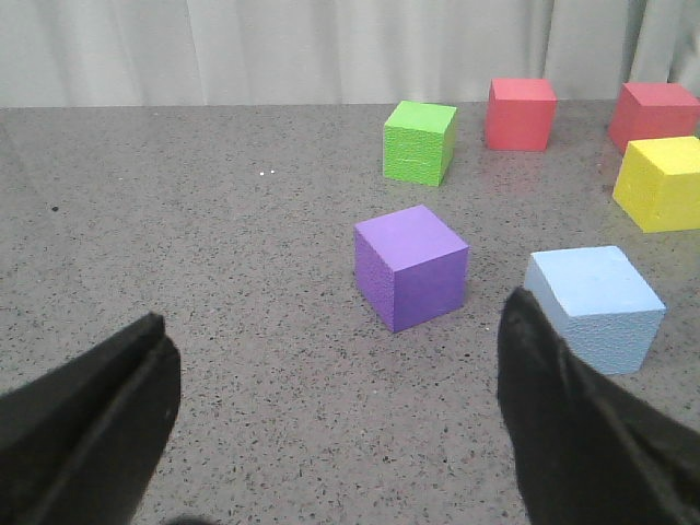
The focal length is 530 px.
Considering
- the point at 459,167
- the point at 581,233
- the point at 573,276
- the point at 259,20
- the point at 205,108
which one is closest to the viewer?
the point at 573,276

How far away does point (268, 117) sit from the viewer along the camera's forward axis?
2.259ft

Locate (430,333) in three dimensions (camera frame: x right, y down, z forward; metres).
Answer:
(0.057, 0.068, 0.384)

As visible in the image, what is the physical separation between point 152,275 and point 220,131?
0.267 meters

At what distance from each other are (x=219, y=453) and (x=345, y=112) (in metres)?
0.482

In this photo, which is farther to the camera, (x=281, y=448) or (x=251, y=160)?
(x=251, y=160)

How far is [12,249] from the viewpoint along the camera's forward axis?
47.8 centimetres

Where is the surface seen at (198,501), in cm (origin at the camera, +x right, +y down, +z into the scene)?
(-8.2, 14.2, 29.2)

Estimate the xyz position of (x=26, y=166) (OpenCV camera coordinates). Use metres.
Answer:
(-0.360, -0.079, 0.601)

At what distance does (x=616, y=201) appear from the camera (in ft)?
1.669

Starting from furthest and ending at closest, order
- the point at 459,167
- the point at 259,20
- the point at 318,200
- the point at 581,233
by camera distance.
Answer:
the point at 259,20
the point at 459,167
the point at 318,200
the point at 581,233

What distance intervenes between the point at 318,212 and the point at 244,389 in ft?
0.677

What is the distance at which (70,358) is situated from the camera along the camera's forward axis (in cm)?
37.6

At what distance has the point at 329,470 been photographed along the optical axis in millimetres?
304

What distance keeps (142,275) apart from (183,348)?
0.097 metres

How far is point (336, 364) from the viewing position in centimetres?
36.4

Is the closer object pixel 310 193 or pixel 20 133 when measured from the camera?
pixel 310 193

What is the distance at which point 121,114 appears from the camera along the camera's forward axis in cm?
70.8

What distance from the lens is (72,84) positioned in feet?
2.351

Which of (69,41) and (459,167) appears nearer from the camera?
(459,167)

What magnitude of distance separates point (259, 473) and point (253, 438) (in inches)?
0.89

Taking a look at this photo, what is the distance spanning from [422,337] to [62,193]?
404 mm

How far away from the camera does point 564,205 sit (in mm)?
509
